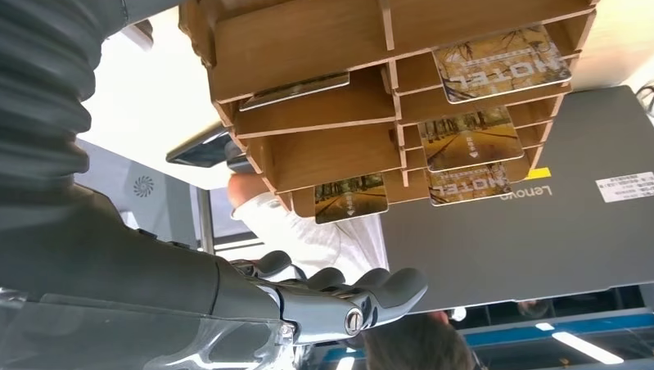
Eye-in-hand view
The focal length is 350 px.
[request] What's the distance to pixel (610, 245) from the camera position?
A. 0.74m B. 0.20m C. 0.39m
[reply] C.
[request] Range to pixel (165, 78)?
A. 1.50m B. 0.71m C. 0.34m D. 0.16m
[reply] C.
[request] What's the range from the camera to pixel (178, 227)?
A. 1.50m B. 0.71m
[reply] A.
